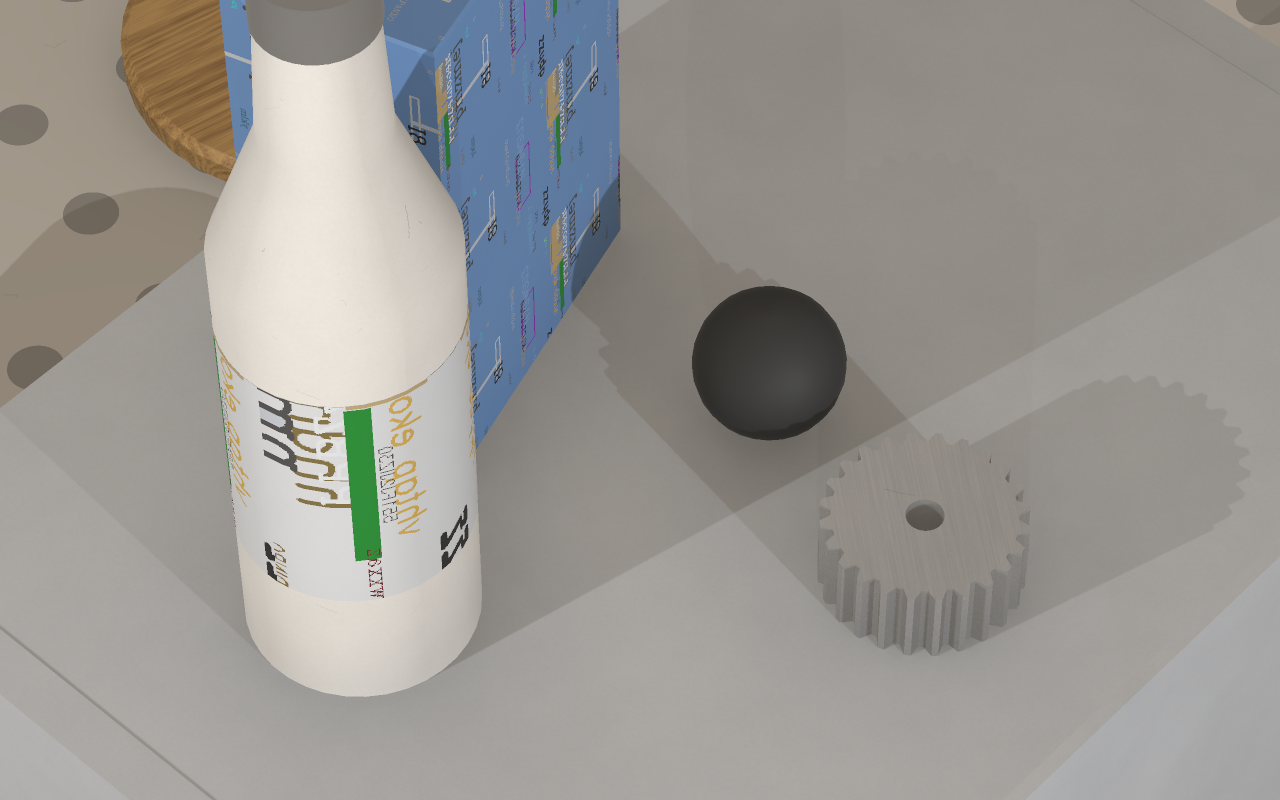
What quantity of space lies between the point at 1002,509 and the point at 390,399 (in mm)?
177

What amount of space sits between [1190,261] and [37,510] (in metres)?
0.313

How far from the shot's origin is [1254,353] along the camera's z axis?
125.5 cm

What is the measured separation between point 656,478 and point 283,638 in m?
0.113

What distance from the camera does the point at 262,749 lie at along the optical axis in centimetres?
117.7

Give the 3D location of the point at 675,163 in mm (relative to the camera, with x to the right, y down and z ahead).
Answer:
(10, -64, 1298)

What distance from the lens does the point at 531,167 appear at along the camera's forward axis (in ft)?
3.925

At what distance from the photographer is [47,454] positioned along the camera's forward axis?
1.235 m

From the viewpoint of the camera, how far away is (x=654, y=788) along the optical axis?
3.837 ft

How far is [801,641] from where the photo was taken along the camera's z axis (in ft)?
3.928

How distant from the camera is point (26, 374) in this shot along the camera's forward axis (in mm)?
1618

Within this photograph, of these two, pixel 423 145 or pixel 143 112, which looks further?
pixel 143 112

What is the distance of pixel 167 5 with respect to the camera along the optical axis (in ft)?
5.600

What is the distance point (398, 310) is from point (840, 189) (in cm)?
24.1

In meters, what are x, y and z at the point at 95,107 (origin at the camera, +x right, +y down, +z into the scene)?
(-0.193, -0.104, 1.695)

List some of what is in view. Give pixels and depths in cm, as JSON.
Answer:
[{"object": "bottle", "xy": [344, 365], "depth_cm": 108.6}]

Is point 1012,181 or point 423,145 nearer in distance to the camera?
point 423,145

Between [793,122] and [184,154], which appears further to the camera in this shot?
[184,154]
